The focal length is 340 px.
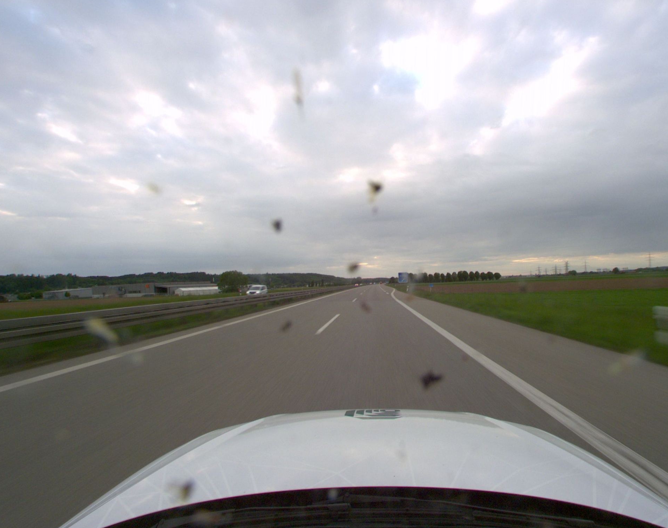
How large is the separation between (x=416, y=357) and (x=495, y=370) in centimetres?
157

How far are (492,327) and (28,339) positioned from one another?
11823mm

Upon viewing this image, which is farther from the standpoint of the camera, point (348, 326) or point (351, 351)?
point (348, 326)

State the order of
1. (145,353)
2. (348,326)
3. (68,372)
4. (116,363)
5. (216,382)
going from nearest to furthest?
(216,382)
(68,372)
(116,363)
(145,353)
(348,326)

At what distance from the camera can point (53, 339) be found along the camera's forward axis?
796 cm

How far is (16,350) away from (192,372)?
164 inches

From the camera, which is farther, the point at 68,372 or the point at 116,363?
the point at 116,363

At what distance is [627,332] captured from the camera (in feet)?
23.7

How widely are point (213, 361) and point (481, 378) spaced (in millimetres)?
5053

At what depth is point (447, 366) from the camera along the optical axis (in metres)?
5.79

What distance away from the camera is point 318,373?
5.69 meters

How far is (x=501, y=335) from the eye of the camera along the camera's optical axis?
28.9 feet

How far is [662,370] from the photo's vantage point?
5.02m

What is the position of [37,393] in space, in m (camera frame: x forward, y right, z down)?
(5.29, -4.23, 1.86)

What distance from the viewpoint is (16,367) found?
23.0 ft

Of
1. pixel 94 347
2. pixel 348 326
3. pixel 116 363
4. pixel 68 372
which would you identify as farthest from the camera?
pixel 348 326

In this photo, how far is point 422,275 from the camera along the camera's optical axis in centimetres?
3890

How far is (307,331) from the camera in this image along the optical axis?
35.2ft

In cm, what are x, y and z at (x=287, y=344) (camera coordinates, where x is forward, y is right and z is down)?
(847, -110, 198)

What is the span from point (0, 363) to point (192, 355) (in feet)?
11.8

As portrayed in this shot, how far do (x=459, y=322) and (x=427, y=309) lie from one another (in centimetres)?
665

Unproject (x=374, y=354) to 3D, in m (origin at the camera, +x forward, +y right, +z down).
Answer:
(7.03, 0.89, 1.88)

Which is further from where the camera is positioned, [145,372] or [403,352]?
[403,352]
